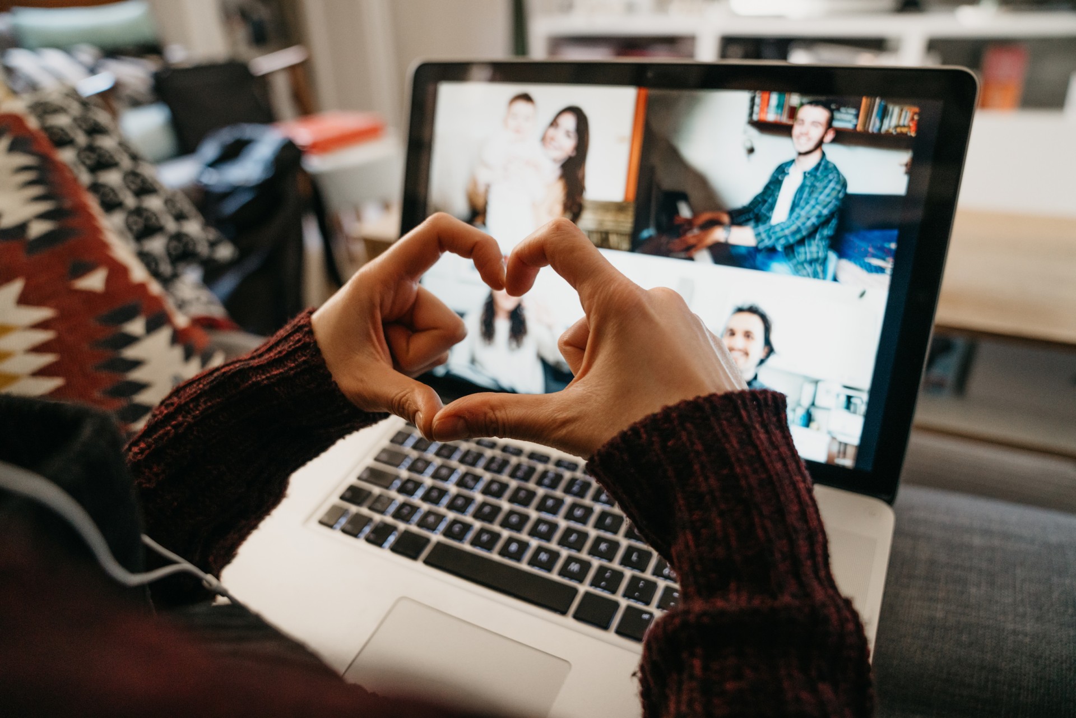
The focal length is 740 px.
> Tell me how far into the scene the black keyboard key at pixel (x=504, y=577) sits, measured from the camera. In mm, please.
About 406mm.
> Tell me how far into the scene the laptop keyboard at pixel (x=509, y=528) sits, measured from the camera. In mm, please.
About 434mm.
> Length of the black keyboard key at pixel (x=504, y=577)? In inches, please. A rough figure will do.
Roughly 3in at its longest.
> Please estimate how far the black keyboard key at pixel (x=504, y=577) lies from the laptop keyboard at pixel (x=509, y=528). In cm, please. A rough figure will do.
They're about 3cm apart.
